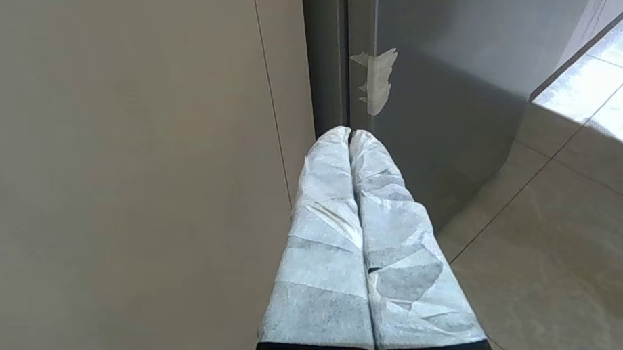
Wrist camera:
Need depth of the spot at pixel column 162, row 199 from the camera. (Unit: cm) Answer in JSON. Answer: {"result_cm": 60.8}
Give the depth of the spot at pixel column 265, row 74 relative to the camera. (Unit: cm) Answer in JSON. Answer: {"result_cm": 62.1}
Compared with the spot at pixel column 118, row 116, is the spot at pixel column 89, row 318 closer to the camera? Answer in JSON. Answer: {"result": false}
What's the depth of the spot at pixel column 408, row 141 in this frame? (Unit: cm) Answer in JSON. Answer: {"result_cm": 81.7}
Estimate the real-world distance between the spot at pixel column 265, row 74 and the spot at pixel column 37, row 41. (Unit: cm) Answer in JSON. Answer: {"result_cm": 29.3}
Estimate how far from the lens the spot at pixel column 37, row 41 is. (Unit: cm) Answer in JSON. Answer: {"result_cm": 39.4}
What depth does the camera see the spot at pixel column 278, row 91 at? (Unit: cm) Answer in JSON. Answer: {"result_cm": 65.9}
